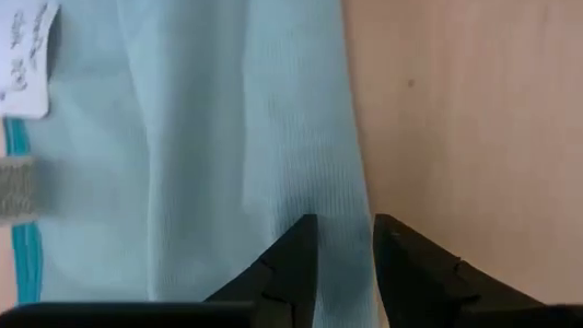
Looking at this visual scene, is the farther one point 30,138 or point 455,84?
point 30,138

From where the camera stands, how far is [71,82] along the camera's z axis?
0.135 meters

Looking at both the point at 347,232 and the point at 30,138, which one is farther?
the point at 30,138

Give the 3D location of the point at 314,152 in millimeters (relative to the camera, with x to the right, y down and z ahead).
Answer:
(8, -4, 116)

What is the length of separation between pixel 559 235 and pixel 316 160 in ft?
0.260

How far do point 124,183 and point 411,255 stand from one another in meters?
0.106

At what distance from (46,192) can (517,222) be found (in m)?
0.167

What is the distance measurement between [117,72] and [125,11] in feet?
0.072

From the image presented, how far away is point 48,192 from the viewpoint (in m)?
0.137

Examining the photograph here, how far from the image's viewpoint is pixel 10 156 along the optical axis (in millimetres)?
129

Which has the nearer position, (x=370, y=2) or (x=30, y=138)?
(x=370, y=2)

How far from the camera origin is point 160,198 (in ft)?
0.401

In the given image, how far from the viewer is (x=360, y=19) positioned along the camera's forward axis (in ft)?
0.387

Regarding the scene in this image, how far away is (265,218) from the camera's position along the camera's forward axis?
119 millimetres

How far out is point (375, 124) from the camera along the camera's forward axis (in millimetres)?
117

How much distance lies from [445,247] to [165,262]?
9.4 centimetres

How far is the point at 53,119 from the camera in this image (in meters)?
0.137

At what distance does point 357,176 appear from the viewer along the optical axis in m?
0.115

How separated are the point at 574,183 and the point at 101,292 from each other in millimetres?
167

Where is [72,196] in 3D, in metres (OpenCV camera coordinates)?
(-0.083, 0.012, 0.136)

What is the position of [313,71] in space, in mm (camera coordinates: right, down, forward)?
(7, -31, 118)
